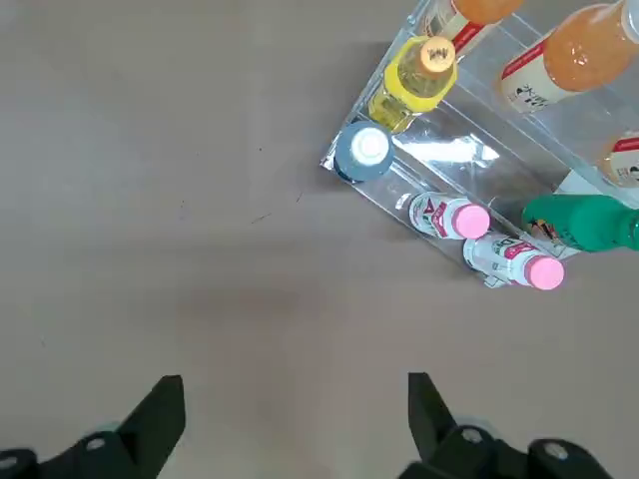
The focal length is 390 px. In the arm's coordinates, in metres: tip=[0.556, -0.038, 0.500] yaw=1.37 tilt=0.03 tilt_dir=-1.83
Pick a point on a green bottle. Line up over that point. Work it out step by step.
Green bottle: at (593, 224)
Going straight down, the gripper lands at: (324, 239)
Error right in the image ≈ 0.293 m
Error up in the image ≈ 0.040 m
Image right, in the arm's axes = (cos(yaw), sin(yaw)) = (cos(1.37), sin(1.37)) = (0.199, 0.980)
Image up, in the arm's axes = (-sin(yaw), cos(yaw)) = (-0.980, 0.199)
Move = error right × image right + error up × image up = 0.293 × (0.199, 0.980) + 0.040 × (-0.980, 0.199) = (0.019, 0.295) m
New position = tip + move = (0.556, -0.038) + (0.019, 0.295) = (0.575, 0.257) m
Distance to move = √(0.019² + 0.295²) = 0.296 m
Lined up before the move (within 0.02 m)? 0.296 ≥ 0.02, so no
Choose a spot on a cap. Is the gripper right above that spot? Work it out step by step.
Cap: at (471, 220)
Going straight down, the gripper lands at: (324, 239)
Error right in the image ≈ 0.173 m
Error up in the image ≈ 0.043 m
Image right, in the arm's axes = (cos(yaw), sin(yaw)) = (cos(1.37), sin(1.37)) = (0.199, 0.980)
Image up, in the arm's axes = (-sin(yaw), cos(yaw)) = (-0.980, 0.199)
Move = error right × image right + error up × image up = 0.173 × (0.199, 0.980) + 0.043 × (-0.980, 0.199) = (-0.008, 0.178) m
New position = tip + move = (0.556, -0.038) + (-0.008, 0.178) = (0.548, 0.140) m
Distance to move = √((-0.008)² + 0.178²) = 0.178 m
Lined up (within 0.02 m)? 0.178 ≥ 0.02, so no
